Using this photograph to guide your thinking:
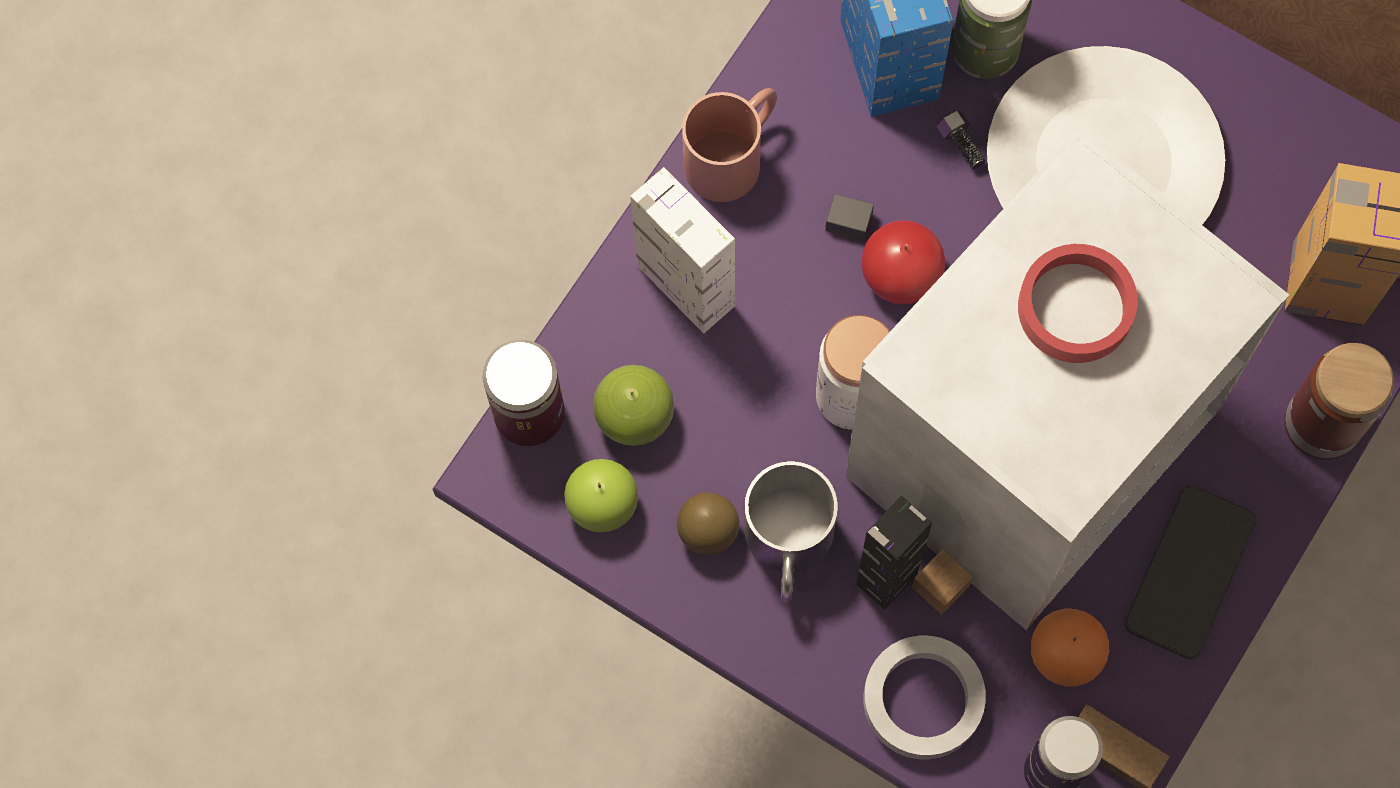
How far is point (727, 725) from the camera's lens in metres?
3.214

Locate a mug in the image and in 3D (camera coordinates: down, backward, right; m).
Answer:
[790,519], at (0.115, -2.415, 0.083)

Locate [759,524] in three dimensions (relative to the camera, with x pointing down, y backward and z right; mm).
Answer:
(119, -2414, 54)

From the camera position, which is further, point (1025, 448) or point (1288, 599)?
point (1288, 599)

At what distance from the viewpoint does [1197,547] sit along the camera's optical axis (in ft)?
7.869

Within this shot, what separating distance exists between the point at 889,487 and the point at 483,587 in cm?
103.2

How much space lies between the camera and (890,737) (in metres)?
2.334

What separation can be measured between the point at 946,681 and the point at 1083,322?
410mm

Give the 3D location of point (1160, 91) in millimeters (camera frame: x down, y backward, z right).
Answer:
(-289, -2527, 440)

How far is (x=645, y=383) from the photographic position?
239.0 cm

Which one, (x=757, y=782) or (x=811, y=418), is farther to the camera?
(x=757, y=782)

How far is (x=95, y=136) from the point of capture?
3.453 metres

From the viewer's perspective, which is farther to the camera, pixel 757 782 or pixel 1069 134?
pixel 757 782

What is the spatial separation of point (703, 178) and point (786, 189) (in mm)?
93

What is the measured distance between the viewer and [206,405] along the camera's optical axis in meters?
3.342

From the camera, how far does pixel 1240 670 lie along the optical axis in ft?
10.586

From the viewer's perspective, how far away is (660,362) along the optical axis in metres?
2.465

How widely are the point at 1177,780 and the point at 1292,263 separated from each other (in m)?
0.925
